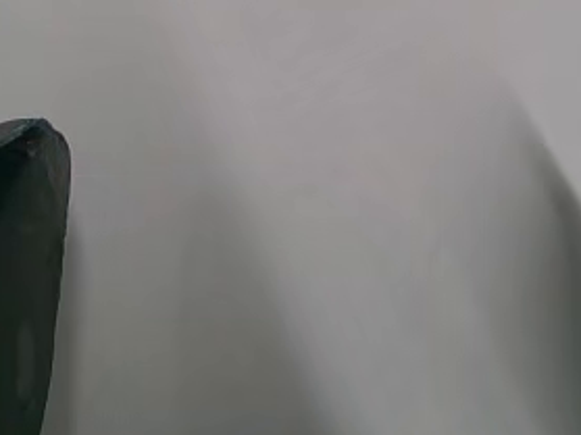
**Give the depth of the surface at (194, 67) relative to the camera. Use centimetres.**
roughly 12.2 cm

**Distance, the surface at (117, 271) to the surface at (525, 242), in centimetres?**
roughly 5.5 cm

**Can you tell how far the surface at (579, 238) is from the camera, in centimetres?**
roughly 11.3 cm

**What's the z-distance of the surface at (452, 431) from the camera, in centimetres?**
roughly 10.3 cm

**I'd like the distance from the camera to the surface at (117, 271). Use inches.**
roughly 4.3 in

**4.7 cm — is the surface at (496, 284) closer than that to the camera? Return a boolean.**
false

